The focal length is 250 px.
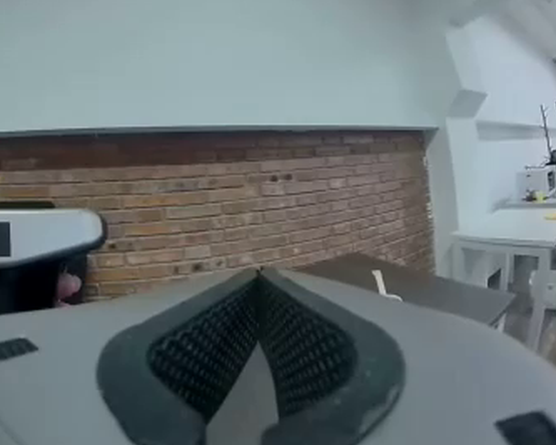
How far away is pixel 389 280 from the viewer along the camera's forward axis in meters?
0.98

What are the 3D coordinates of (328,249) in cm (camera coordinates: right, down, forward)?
(25.0, 13.8, 130.1)

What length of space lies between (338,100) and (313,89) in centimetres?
14.4

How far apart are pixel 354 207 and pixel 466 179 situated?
0.86 metres

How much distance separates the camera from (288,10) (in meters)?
0.94

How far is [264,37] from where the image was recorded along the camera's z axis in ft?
2.99

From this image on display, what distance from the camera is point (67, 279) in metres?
0.14

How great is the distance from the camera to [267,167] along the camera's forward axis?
1131 millimetres

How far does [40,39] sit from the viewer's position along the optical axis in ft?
1.86

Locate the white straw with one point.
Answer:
(381, 287)

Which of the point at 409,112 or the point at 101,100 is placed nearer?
the point at 101,100

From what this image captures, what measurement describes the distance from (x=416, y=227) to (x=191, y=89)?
1.52 m

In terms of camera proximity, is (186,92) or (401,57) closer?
(186,92)

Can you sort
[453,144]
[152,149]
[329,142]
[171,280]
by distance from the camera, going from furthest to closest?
1. [453,144]
2. [329,142]
3. [171,280]
4. [152,149]

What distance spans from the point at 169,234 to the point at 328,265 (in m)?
0.73

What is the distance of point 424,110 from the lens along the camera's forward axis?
4.404 ft

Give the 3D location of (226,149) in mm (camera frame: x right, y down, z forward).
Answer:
(-226, -313, 1048)

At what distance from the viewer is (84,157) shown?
2.726 ft
